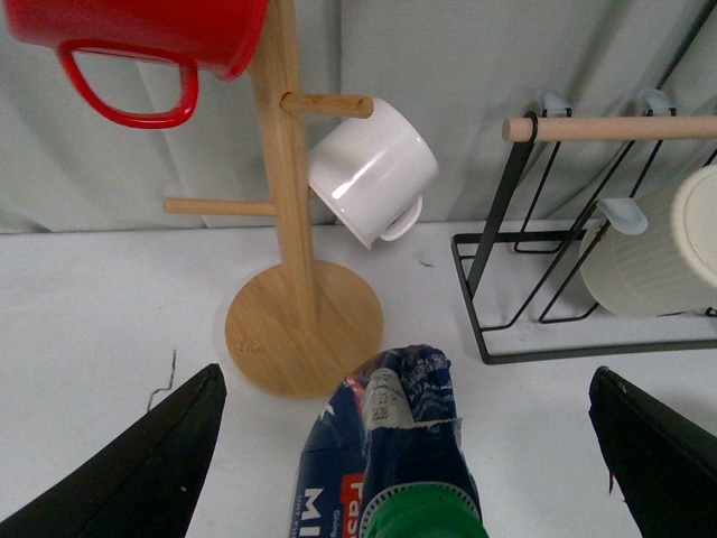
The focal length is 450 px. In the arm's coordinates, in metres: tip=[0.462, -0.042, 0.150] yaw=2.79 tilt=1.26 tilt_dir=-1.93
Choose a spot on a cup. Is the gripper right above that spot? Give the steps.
Cup: pixel (372, 168)
Where the gripper would land: (387, 411)
Error right in the picture ≈ 0.001 m
Error up in the picture ≈ 0.161 m
Picture right, in the arm's axes = (cos(yaw), sin(yaw)) = (cos(2.79), sin(2.79)) = (-0.939, 0.344)
Picture up, in the arm's axes = (-sin(yaw), cos(yaw)) = (-0.344, -0.939)
Move = error right × picture right + error up × picture up = 0.001 × (-0.939, 0.344) + 0.161 × (-0.344, -0.939) = (-0.056, -0.151) m
Target = tip + move = (0.462, -0.042) + (-0.056, -0.151) = (0.406, -0.193) m
Length of the move = √((-0.056)² + (-0.151)²) = 0.161 m
Lined up (within 0.02 m)? 0.161 ≥ 0.02, so no
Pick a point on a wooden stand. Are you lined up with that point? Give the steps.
Wooden stand: pixel (305, 322)
Where the gripper would land: (387, 411)
Error right in the picture ≈ -0.040 m
Error up in the picture ≈ 0.149 m
Picture right, in the arm's axes = (cos(yaw), sin(yaw)) = (cos(2.79), sin(2.79)) = (-0.939, 0.344)
Picture up, in the arm's axes = (-sin(yaw), cos(yaw)) = (-0.344, -0.939)
Move = error right × picture right + error up × picture up = -0.040 × (-0.939, 0.344) + 0.149 × (-0.344, -0.939) = (-0.014, -0.154) m
Target = tip + move = (0.462, -0.042) + (-0.014, -0.154) = (0.448, -0.196) m
Length of the move = √((-0.014)² + (-0.154)²) = 0.155 m
Lined up (within 0.02 m)? 0.155 ≥ 0.02, so no
